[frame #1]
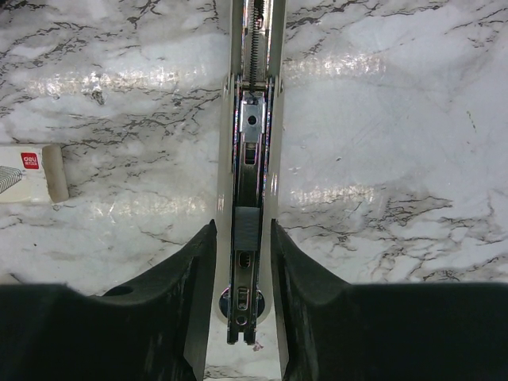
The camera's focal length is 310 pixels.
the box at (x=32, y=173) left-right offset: Left: 4.3 inches.
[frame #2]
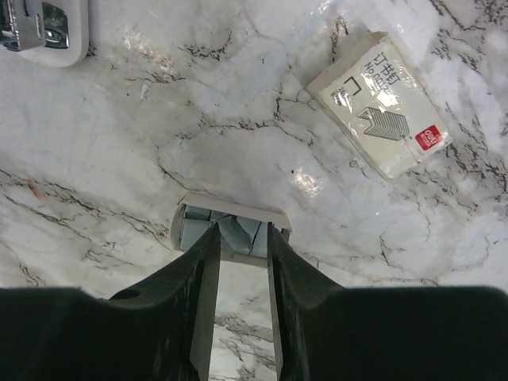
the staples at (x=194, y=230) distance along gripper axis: 0.3 inches.
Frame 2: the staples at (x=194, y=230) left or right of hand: Left.
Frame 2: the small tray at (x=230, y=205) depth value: 6.3 inches.
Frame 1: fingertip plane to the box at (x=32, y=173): 1.2 inches.
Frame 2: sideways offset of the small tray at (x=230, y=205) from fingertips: Left: 0.3 inches.
